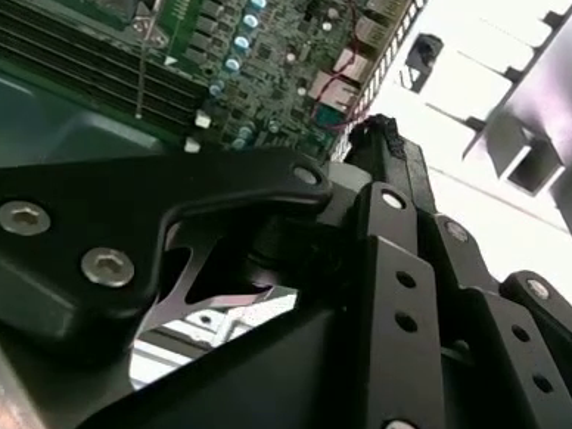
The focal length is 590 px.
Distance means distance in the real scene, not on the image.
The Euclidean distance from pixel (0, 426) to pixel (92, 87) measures 12.7 inches.
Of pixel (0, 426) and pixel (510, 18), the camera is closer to pixel (0, 426).
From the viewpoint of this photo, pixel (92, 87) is 14.6 inches away.
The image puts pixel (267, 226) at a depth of 4.4 inches.
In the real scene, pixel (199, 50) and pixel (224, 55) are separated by 0.6 inches, point to point.
